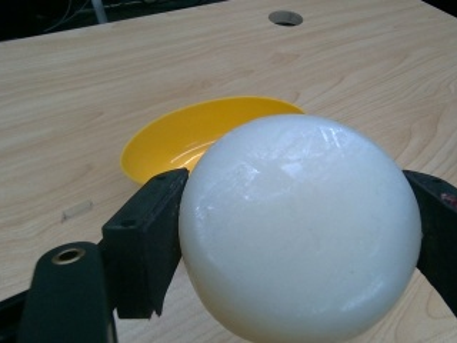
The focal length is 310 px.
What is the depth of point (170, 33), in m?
0.40
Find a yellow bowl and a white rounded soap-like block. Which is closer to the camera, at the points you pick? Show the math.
Yellow bowl: at (169, 146), depth ≈ 21.7 cm
White rounded soap-like block: at (299, 219), depth ≈ 7.5 cm
Comparison: 7.5 < 21.7
Answer: white rounded soap-like block
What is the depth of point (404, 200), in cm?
8.1
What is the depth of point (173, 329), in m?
0.18
